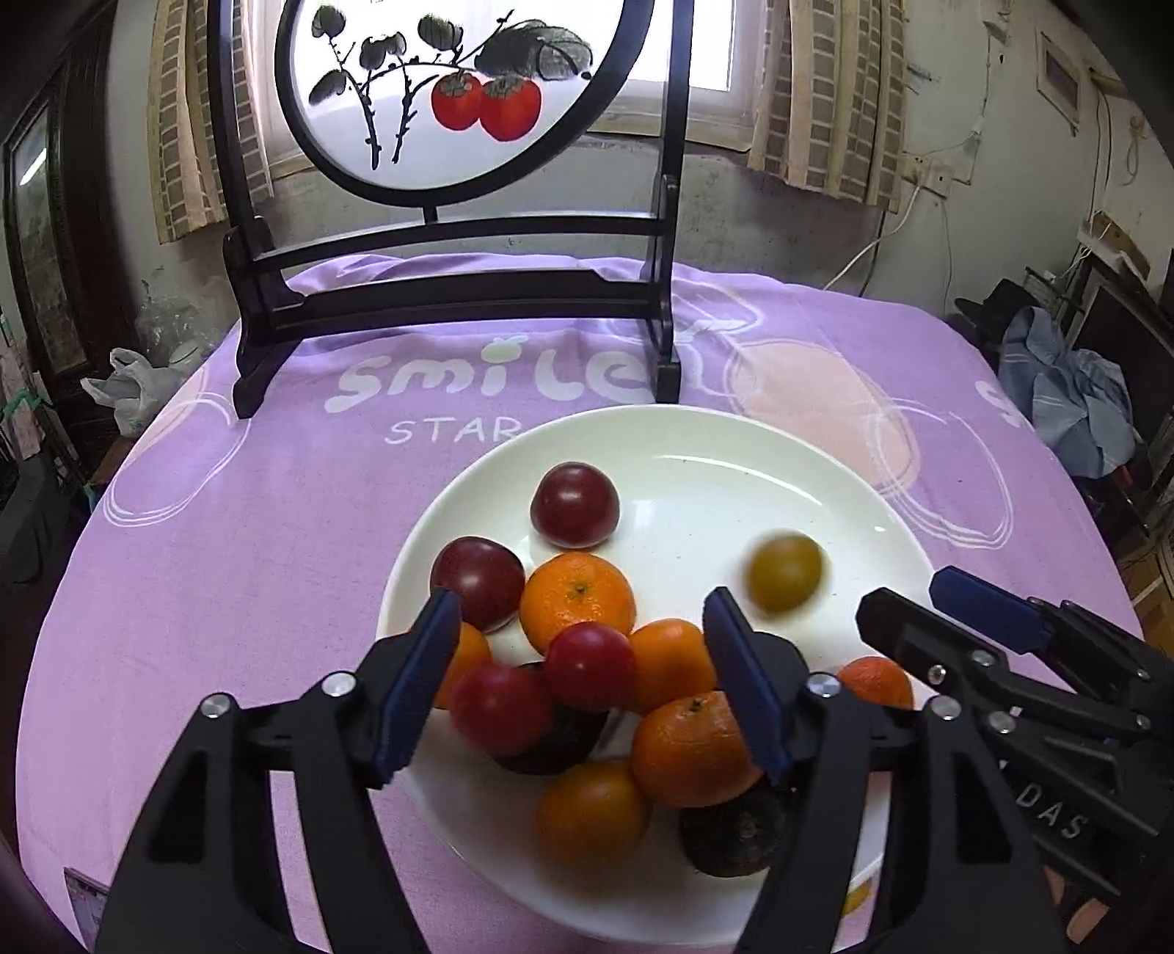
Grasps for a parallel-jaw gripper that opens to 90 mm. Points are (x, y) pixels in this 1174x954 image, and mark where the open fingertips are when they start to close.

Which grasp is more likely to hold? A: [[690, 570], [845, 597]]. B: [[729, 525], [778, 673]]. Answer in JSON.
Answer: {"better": "A", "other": "blocked"}

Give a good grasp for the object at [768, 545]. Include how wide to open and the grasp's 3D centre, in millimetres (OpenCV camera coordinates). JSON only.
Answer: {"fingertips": [[726, 553], [817, 627]], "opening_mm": 57, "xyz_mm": [88, 49, 189]}

